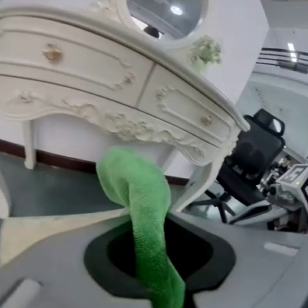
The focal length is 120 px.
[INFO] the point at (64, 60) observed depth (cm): 16.4
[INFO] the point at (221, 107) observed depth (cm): 34.4
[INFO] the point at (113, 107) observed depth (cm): 26.5
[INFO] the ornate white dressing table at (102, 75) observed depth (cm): 21.4
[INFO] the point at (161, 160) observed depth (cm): 94.8
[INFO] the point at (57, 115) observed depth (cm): 57.0
